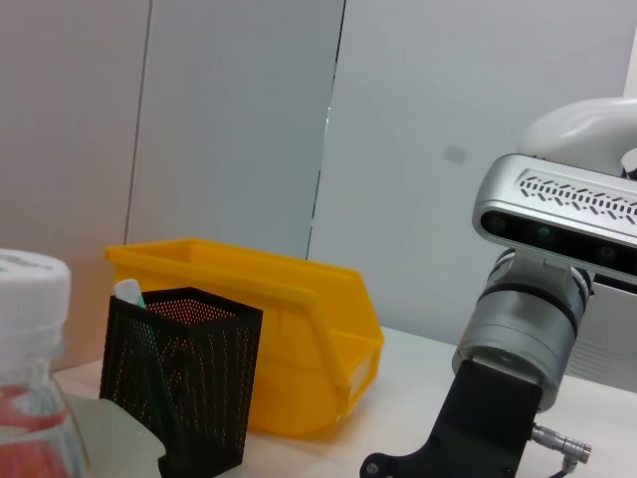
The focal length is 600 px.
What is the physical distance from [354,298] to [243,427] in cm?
19.2

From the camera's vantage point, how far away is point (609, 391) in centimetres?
73.8

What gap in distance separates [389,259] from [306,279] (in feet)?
1.208

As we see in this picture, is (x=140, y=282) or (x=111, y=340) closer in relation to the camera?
(x=111, y=340)

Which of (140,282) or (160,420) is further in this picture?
(140,282)

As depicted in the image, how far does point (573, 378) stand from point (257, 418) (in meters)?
0.475

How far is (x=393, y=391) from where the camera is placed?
0.622 meters

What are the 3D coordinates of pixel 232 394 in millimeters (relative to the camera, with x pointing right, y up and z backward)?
(-52, -101, -400)

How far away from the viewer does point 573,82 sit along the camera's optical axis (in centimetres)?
83.1

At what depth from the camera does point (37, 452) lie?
0.137 m

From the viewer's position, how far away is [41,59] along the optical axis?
0.467 meters

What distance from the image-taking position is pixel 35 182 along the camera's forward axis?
48.4cm

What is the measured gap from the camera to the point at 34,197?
1.593 feet

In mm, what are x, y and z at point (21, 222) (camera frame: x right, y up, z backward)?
(-227, 15, -479)

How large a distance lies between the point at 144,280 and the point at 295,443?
0.579 feet

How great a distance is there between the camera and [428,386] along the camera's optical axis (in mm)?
653

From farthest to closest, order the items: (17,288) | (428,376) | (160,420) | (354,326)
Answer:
(428,376)
(354,326)
(160,420)
(17,288)
